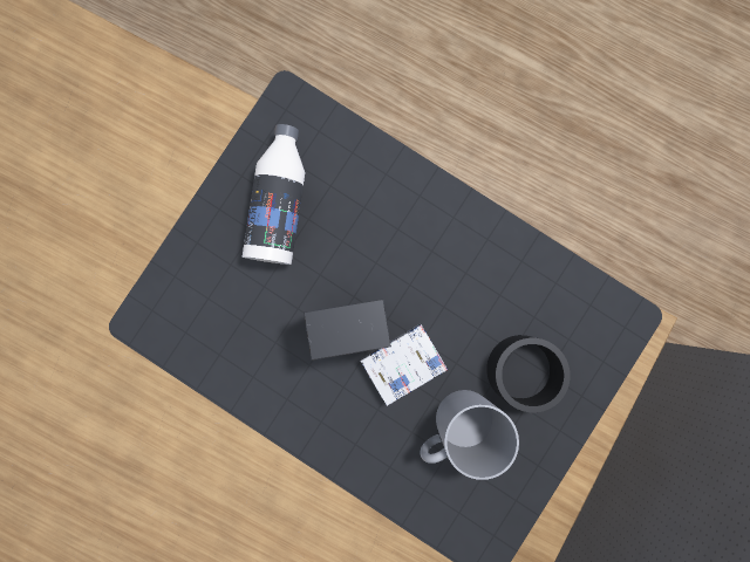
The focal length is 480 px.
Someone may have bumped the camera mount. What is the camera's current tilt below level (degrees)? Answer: 88 deg
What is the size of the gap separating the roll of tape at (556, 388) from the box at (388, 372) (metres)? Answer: 0.055 meters
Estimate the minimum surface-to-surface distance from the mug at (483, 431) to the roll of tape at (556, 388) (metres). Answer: 0.014 meters
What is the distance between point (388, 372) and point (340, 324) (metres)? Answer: 0.134 meters
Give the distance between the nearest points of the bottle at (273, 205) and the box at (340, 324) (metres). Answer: 0.067 meters
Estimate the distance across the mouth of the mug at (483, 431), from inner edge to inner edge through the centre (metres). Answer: 0.077 meters
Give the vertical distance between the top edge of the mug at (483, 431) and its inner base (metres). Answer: 0.100 meters
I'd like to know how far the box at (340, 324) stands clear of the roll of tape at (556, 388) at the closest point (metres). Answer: 0.135 meters
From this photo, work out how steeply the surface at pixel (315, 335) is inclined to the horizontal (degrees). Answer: 0 deg
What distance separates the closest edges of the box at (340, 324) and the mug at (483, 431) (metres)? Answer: 0.106 meters
